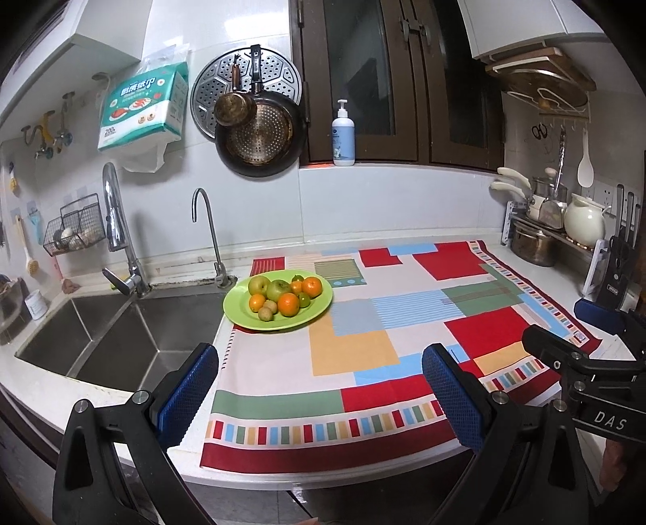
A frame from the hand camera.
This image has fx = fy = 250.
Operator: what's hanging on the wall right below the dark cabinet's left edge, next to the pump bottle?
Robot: a black frying pan
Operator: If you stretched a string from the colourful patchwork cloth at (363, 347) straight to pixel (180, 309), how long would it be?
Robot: About 17.3 inches.
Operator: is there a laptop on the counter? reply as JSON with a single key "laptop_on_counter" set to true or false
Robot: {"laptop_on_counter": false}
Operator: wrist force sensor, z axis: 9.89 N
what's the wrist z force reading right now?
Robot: 9.89 N
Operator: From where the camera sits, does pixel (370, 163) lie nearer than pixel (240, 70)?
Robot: no
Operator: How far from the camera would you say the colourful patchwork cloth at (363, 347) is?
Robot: Roughly 14.6 inches from the viewpoint.
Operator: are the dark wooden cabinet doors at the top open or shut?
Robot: The dark cabinet doors are shut.
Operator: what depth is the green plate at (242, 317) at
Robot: 17.2 inches from the camera.
